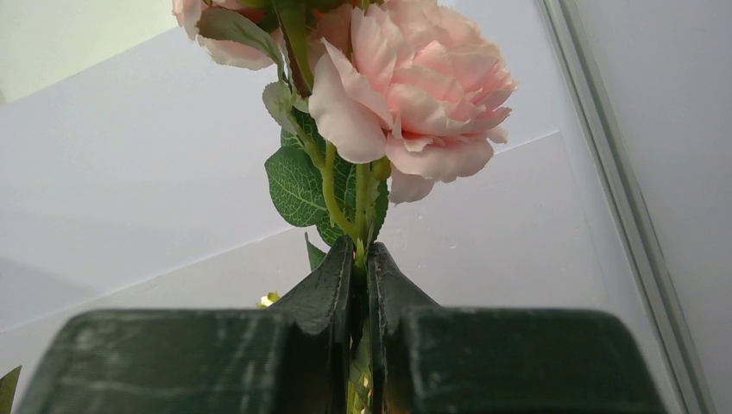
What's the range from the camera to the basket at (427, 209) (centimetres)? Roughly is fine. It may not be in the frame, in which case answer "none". none
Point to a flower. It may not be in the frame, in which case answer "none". (414, 95)
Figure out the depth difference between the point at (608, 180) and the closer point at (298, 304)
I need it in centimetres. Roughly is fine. Around 43 centimeters.
